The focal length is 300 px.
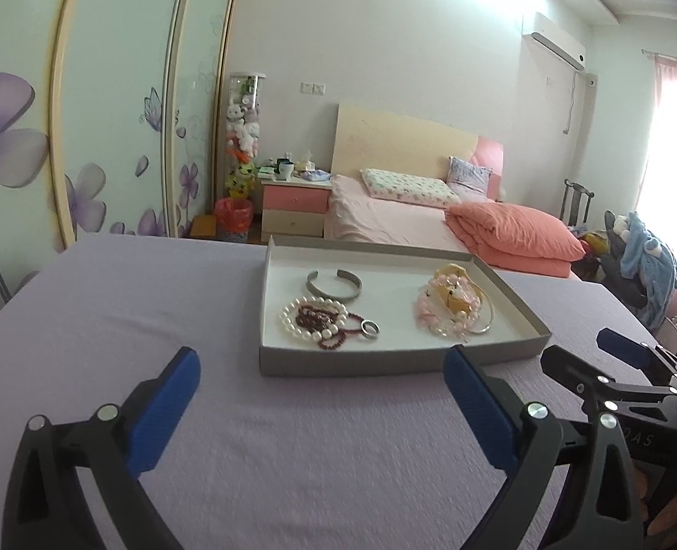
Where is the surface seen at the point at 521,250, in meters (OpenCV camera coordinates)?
(0.857, -0.107, 1.196)

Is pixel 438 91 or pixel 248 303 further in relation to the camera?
pixel 438 91

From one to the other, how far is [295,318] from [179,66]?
4.670 feet

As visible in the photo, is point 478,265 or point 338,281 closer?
point 338,281

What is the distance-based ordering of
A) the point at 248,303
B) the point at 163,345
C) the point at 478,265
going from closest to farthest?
the point at 163,345 → the point at 248,303 → the point at 478,265

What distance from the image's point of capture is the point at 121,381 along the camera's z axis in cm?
18.7

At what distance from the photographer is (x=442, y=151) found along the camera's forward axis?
212.8 cm

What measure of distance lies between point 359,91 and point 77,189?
6.418 feet

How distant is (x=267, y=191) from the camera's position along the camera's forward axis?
6.122 ft

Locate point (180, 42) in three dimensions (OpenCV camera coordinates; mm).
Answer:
(-714, -1075, 901)

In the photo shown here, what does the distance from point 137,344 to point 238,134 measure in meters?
1.908

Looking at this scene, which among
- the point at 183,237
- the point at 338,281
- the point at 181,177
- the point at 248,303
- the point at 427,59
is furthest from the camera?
the point at 427,59

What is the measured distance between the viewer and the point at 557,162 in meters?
2.327

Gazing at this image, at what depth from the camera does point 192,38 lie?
3.474 ft

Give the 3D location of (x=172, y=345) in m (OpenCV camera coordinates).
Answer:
(-0.152, 0.066, 0.238)

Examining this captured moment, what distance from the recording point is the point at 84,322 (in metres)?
0.225

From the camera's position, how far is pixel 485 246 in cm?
128.0

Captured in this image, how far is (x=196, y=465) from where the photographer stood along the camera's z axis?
0.496ft

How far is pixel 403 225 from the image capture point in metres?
1.495

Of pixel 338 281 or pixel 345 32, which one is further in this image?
pixel 345 32

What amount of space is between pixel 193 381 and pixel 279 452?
0.379 ft

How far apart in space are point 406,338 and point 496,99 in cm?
265.5

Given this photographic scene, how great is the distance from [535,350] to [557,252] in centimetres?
130.2
